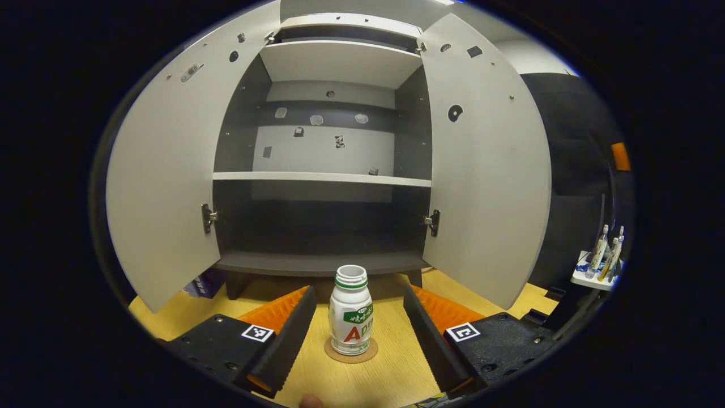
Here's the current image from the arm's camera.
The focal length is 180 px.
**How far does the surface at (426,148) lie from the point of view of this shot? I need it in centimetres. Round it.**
41

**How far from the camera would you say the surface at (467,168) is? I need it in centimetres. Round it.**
27

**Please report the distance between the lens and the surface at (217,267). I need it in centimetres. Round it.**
26

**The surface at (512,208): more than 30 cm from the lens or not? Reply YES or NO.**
NO

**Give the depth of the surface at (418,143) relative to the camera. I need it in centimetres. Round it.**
45

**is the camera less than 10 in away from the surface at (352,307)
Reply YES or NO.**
YES

